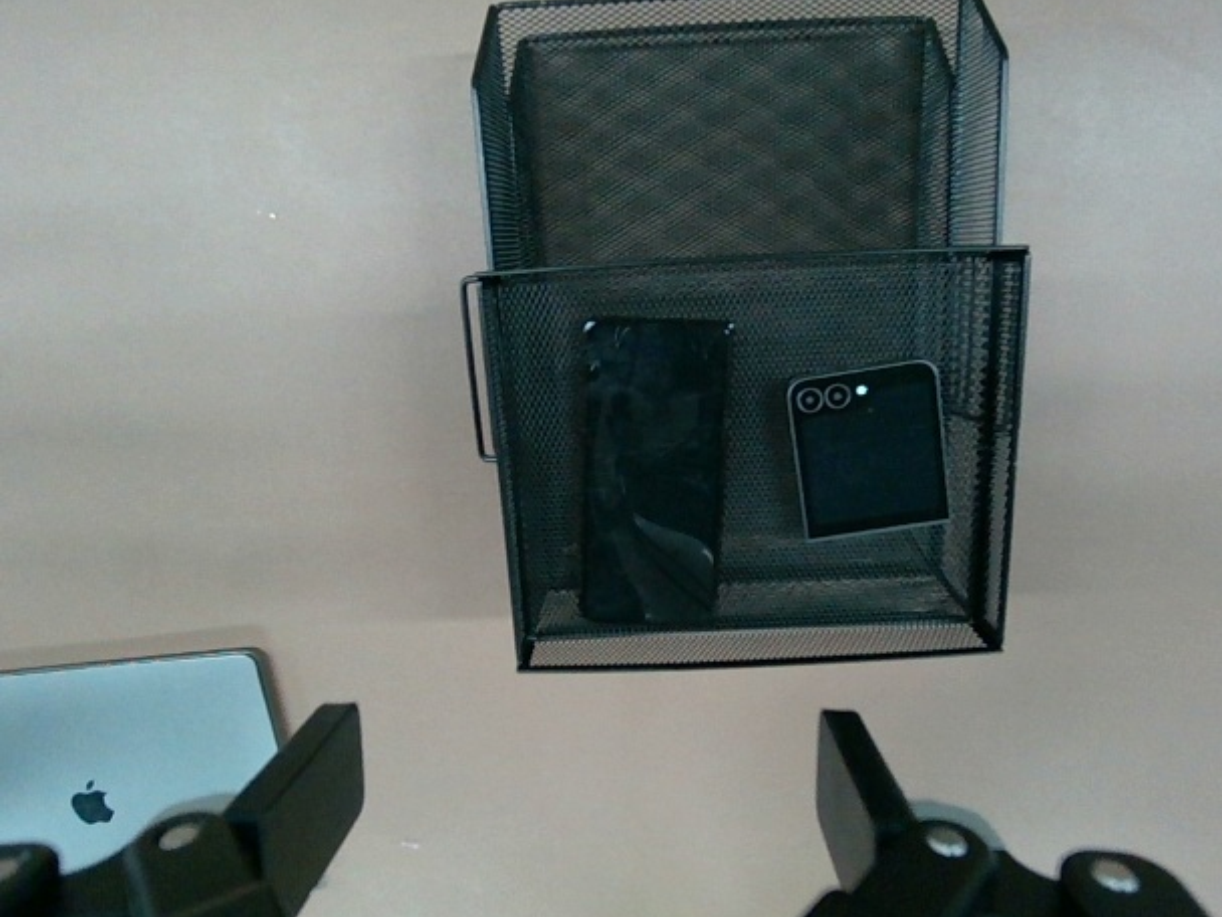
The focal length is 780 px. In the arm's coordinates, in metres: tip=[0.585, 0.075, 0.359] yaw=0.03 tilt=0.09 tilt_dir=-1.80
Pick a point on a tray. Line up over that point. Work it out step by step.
Tray: pixel (744, 322)
Where the gripper would land: (632, 473)
Gap right in the image ≈ 0.055 m
Gap up in the image ≈ 0.072 m
Image right, in the arm's axes = (cos(yaw), sin(yaw)) = (cos(0.03), sin(0.03)) = (1.000, 0.030)
Image up, in the arm's axes = (-sin(yaw), cos(yaw)) = (-0.030, 1.000)
Move = gap right · image right + gap up · image up = 0.055 · (1.000, 0.030) + 0.072 · (-0.030, 1.000) = (0.053, 0.074) m
New position = tip + move = (0.585, 0.075) + (0.053, 0.074) = (0.638, 0.149) m
Distance to move = √(0.053² + 0.074²) = 0.091 m
Lined up to begin with (within 0.02 m)? 0.091 ≥ 0.02, so no
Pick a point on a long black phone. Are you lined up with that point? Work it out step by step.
Long black phone: pixel (654, 469)
Where the gripper would land: (632, 473)
Gap right in the image ≈ 0.011 m
Gap up in the image ≈ 0.002 m
Image right, in the arm's axes = (cos(yaw), sin(yaw)) = (cos(0.03), sin(0.03)) = (1.000, 0.030)
Image up, in the arm's axes = (-sin(yaw), cos(yaw)) = (-0.030, 1.000)
Move = gap right · image right + gap up · image up = 0.011 · (1.000, 0.030) + 0.002 · (-0.030, 1.000) = (0.011, 0.002) m
New position = tip + move = (0.585, 0.075) + (0.011, 0.002) = (0.596, 0.077) m
Distance to move = √(0.011² + 0.002²) = 0.011 m
Lined up (within 0.02 m)? 0.011 < 0.02, so yes
